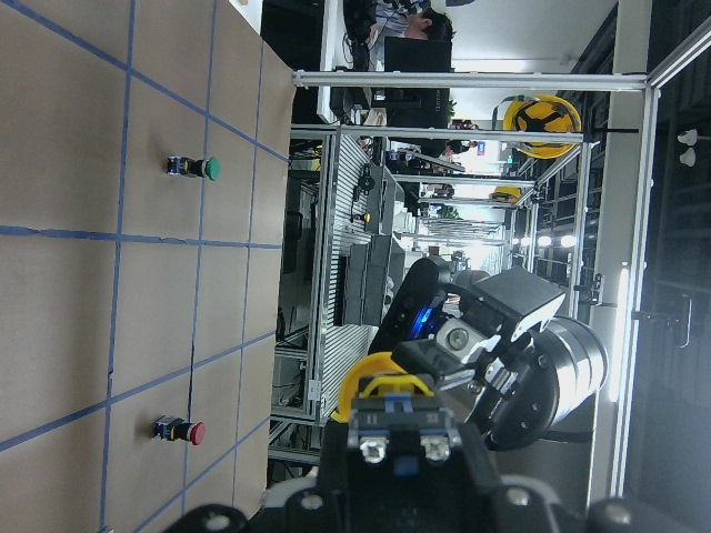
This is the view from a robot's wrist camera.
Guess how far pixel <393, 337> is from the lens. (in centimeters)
It's about 34.7 centimeters away.

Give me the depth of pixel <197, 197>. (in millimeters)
Maybe 953 millimeters.

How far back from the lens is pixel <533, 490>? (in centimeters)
The depth is 11.2 centimeters.

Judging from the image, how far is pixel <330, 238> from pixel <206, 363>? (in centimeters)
Approximately 112.0 centimeters.

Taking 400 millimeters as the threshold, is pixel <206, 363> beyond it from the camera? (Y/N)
Y

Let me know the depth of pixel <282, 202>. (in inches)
Close to 55.5 inches.

